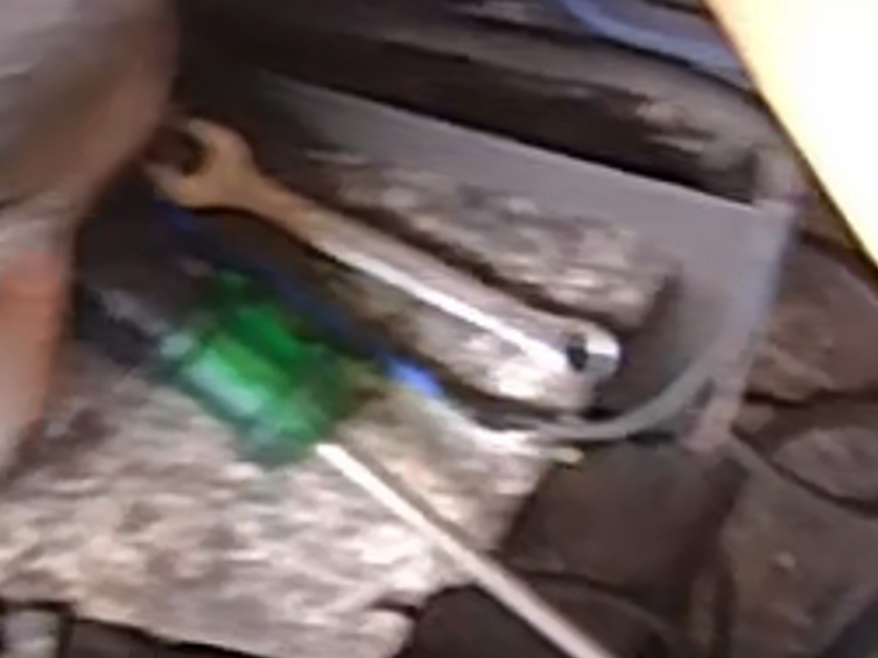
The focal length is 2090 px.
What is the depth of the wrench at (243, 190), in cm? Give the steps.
Edges: (157, 143), (612, 374)
Real size across the line of sight ~ 11.9 cm
Size in pixels = sqrt((612 - 157)**2 + (374 - 143)**2) = 510 px
Distance = focal length * real size / size in pixels = 2090 * 11.9 / 510 = 48.8 cm
